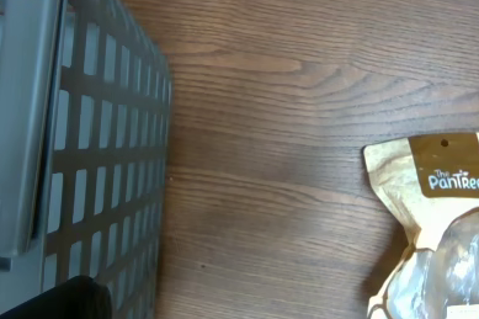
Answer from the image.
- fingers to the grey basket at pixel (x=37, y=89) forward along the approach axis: 5 centimetres
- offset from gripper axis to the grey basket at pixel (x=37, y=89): 8 centimetres to the left and 4 centimetres up
